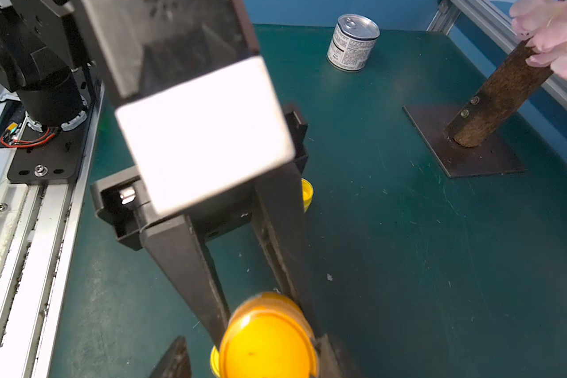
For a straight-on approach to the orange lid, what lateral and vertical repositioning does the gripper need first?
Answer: Right: 6 mm / down: 9 mm
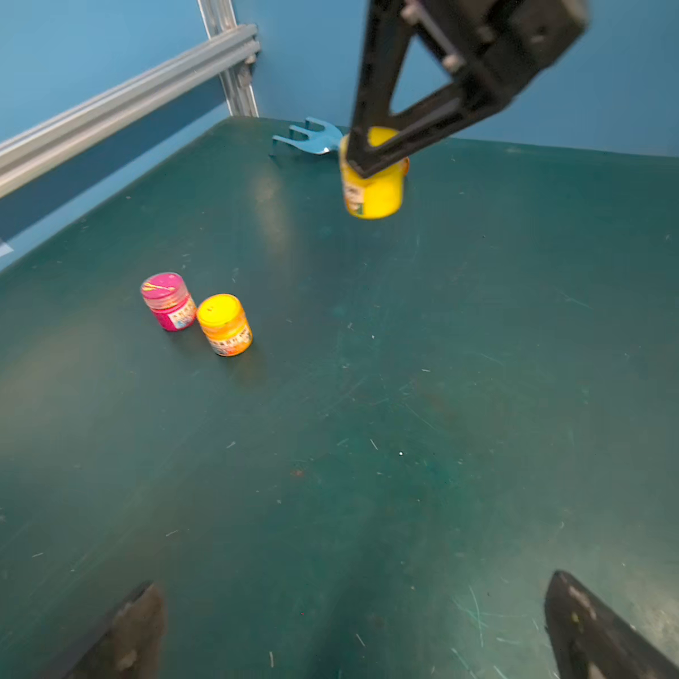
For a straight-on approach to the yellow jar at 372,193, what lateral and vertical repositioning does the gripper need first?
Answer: Right: 12 mm / up: 74 mm
